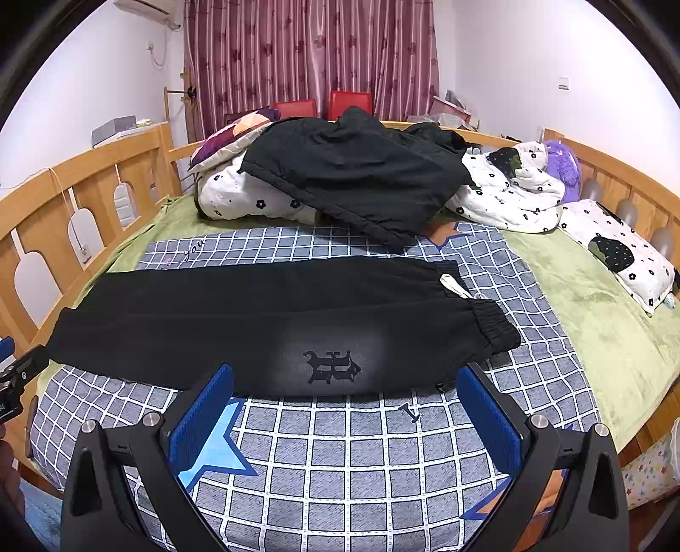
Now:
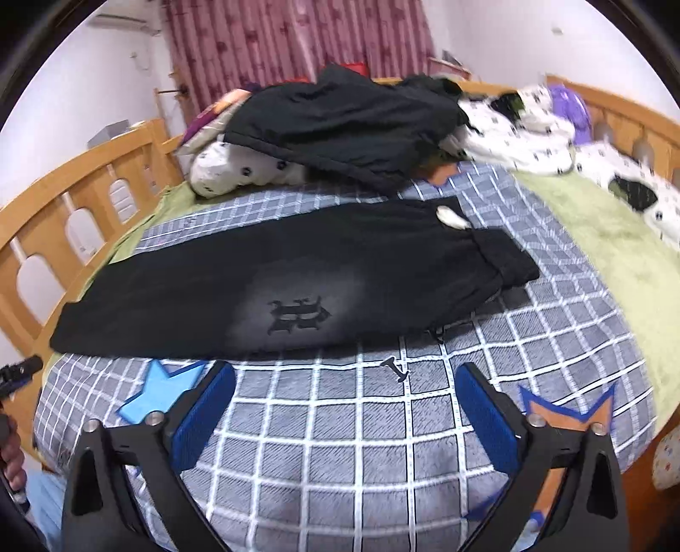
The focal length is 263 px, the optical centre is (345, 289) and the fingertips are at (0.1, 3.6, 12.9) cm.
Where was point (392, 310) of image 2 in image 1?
[409, 368]
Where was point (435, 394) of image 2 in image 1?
[439, 431]
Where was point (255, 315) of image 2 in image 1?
[293, 364]
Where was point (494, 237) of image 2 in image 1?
[489, 311]
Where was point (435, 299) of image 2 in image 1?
[442, 360]
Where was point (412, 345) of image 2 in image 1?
[420, 394]
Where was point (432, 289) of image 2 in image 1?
[440, 353]
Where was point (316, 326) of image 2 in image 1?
[351, 379]
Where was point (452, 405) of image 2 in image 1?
[451, 439]
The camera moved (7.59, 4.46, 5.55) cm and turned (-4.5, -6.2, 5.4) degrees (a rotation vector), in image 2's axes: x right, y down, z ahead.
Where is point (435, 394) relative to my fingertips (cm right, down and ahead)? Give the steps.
In image 1: (439, 431)
Lens distortion: too large to triangulate
Depth by eye ~ 20.5 cm
Right of the camera ~ 7.8 cm
Down from the camera ~ 9.1 cm
From the fingertips = (right, down, depth) - fingertips = (7.8, 9.1, 20.5) - (0.1, 3.6, 12.9) = (7.7, 5.5, 7.6) cm
Between the fingers? no
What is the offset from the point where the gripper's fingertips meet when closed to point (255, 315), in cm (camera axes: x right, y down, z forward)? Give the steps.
In image 1: (293, 364)
Lens distortion: small
With the camera's turn undone = (293, 364) rotated by (4.5, 6.2, -5.4) degrees = (329, 344)
Disparity in x = 329 - 255 = 74 px
Pixels from centre = 329 - 345 = -16 px
Depth = (focal length * move right - pixels from centre * move ahead) / disparity = (263 * 7.59 - (-16) * 5.55) / 74 = (1996.17 - (-88.8)) / 74 = 2084.97 / 74 = 28.2 cm
Right of the camera ~ -10.1 cm
Down from the camera ~ 3.0 cm
From the fingertips = (right, down, depth) - fingertips = (-10.1, 3.0, 28.2) - (0.1, 3.6, 12.9) = (-10.2, -0.6, 15.3) cm
Between the fingers? no
